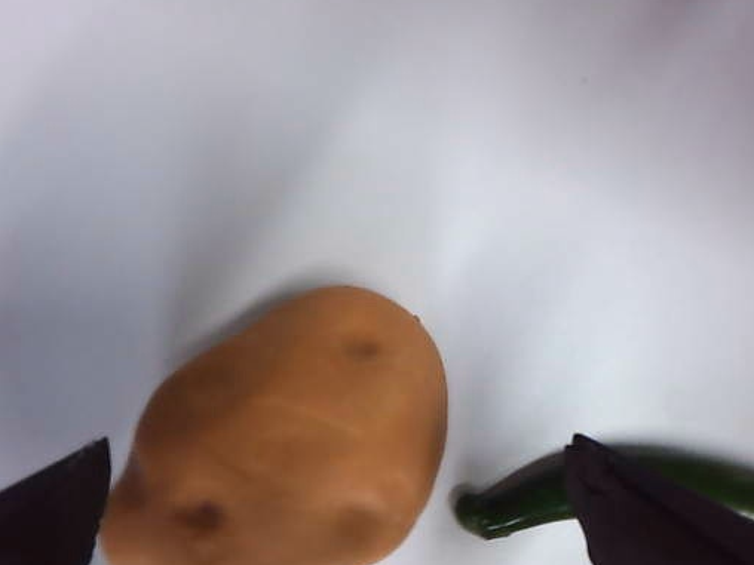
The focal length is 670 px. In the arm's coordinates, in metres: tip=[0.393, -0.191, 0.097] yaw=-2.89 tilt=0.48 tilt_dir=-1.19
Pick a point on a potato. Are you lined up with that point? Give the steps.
Potato: at (278, 454)
Where the gripper would land: (344, 456)
Error right in the image ~ -0.013 m
Error up in the image ~ 0.000 m
Image right, in the arm's axes = (cos(yaw), sin(yaw)) = (cos(-2.89), sin(-2.89)) = (-0.969, -0.249)
Image up, in the arm's axes = (-sin(yaw), cos(yaw)) = (0.249, -0.969)
Move = error right * image right + error up * image up = -0.013 * (-0.969, -0.249) + 0.000 * (0.249, -0.969) = (0.013, 0.003) m
New position = tip + move = (0.393, -0.191) + (0.013, 0.003) = (0.406, -0.188) m
Length of the move = sqrt(0.013**2 + 0.003**2) = 0.013 m
Lined up (within 0.02 m)? 0.013 < 0.02, so yes
